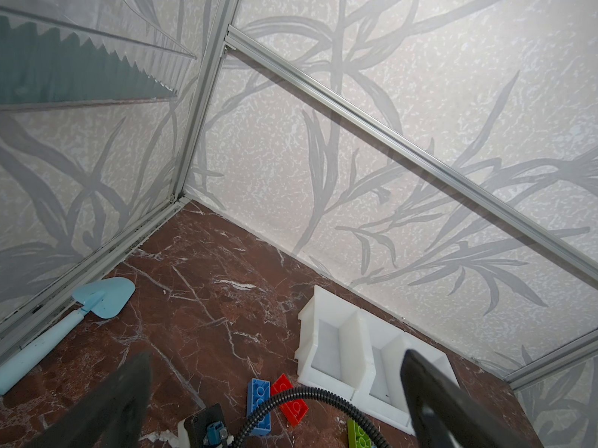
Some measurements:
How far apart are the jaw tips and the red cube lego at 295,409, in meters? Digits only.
0.389
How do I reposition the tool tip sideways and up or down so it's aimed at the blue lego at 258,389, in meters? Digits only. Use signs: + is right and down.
-0.024, 0.319
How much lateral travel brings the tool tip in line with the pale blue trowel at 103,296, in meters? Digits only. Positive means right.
-0.264
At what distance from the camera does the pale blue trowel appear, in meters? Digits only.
0.391
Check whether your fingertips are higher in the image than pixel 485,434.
yes
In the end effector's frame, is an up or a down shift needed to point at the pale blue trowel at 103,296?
down
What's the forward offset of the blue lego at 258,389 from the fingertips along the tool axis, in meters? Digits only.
0.190
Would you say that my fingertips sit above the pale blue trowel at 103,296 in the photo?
no
